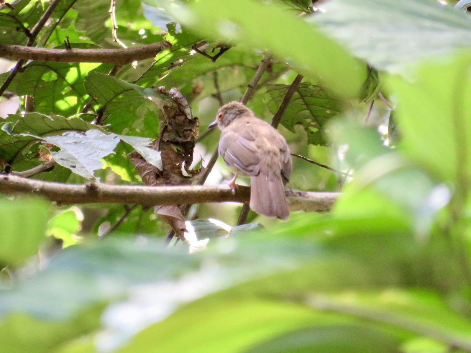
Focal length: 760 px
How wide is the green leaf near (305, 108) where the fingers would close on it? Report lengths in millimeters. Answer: 69mm
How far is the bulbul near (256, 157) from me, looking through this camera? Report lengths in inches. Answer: 39.9in
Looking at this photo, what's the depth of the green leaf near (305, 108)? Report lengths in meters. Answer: 1.037m
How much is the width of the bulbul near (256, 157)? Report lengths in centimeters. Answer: 8.1cm
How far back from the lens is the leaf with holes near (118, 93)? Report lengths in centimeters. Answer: 87.8cm
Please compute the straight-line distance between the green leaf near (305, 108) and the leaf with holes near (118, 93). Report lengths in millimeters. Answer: 280mm
